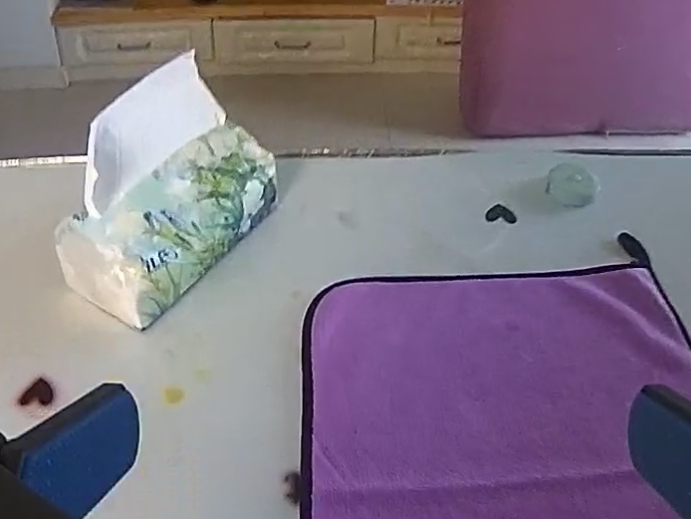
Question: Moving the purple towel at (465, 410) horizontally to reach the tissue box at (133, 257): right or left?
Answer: left

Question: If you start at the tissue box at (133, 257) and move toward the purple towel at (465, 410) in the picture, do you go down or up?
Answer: down

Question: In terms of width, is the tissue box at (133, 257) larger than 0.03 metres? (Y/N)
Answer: Y

